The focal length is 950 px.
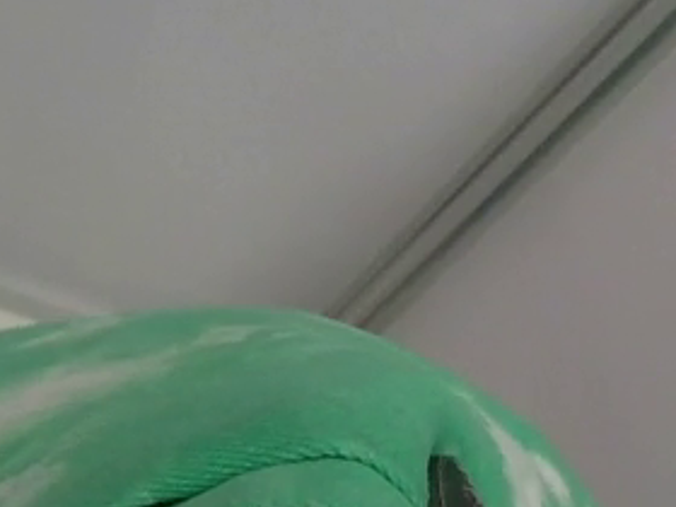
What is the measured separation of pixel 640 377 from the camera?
0.485m

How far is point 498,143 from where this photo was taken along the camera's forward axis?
635mm

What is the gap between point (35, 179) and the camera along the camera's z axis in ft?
2.083

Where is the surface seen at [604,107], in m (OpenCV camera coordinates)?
(0.167, -0.091, 0.588)

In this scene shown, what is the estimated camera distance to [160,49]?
1.896 ft

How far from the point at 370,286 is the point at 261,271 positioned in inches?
3.19

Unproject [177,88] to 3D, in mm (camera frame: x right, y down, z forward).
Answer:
(-96, -99, 597)

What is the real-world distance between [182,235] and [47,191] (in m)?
0.093

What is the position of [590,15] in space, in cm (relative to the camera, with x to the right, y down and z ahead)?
(15.5, -14.5, 58.3)

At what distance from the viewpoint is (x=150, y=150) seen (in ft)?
2.054

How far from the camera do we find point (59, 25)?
0.563m

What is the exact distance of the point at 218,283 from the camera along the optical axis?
0.713 meters

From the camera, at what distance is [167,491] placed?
105mm

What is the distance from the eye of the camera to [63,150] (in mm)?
621
